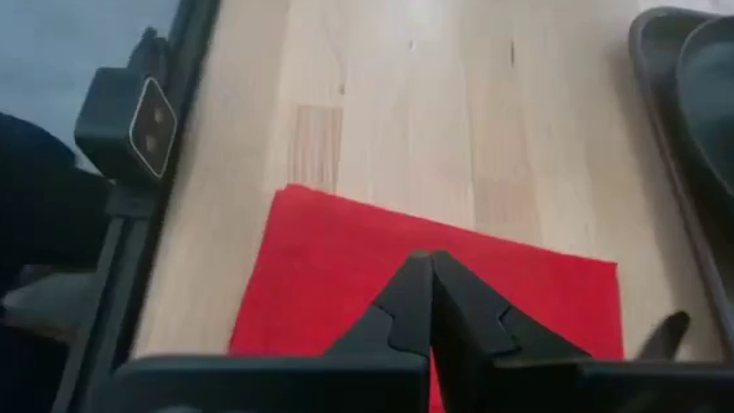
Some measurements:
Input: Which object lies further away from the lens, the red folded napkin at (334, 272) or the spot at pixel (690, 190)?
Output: spot at pixel (690, 190)
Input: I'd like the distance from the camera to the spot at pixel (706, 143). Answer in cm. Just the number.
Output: 32.6
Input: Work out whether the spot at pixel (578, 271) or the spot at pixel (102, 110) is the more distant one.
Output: spot at pixel (578, 271)
